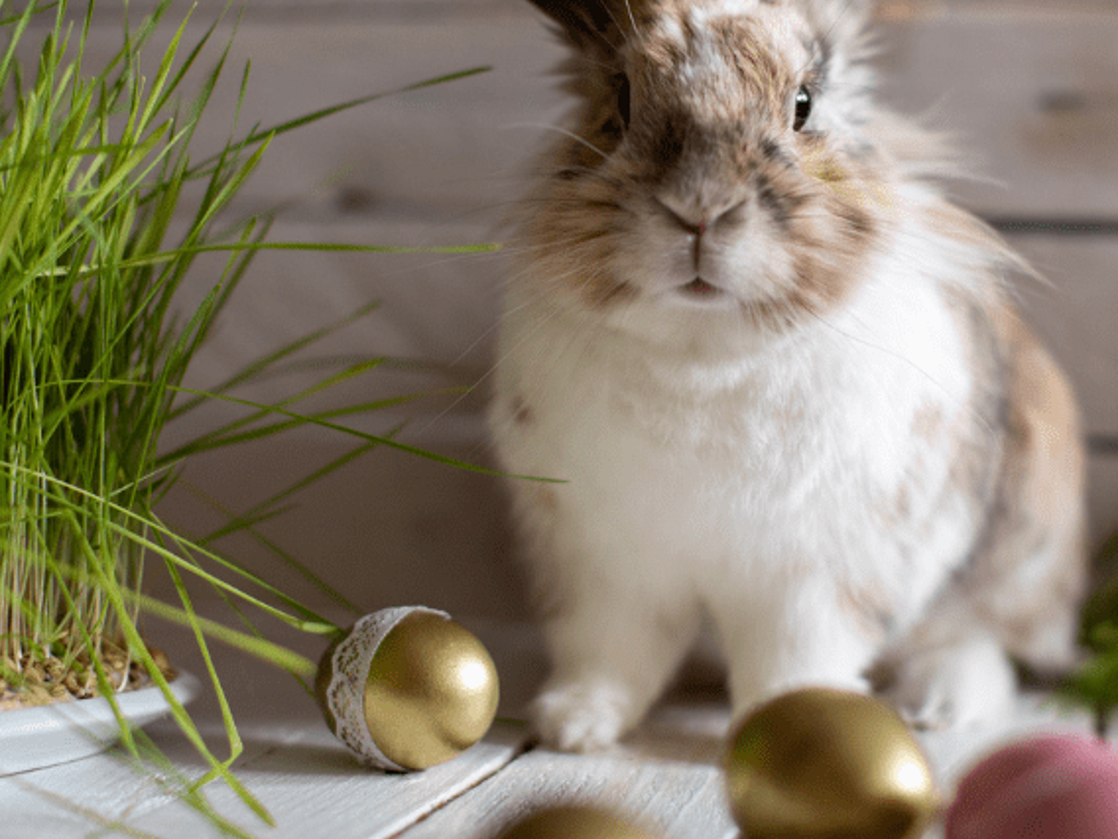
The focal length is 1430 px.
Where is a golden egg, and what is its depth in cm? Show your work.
Location: (408, 688)
Edge pixels: (315, 684), (496, 692)
Size in pixels = √((496 − 315)² + (692 − 684)²) = 181 px
True size ≈ 5.2 cm
Distance from the camera = focal length × true size ÷ size in pixels = 1430 × 5.2 ÷ 181 = 41.1 cm
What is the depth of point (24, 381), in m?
0.414
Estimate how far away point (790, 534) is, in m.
0.456
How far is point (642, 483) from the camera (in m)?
0.451
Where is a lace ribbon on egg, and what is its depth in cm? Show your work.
Location: (357, 682)
Edge pixels: (355, 755), (374, 613)
Size in pixels = √((374 − 355)² + (755 − 613)²) = 143 px
True size ≈ 4.1 cm
Distance from the camera = focal length × true size ÷ size in pixels = 1430 × 4.1 ÷ 143 = 41.0 cm
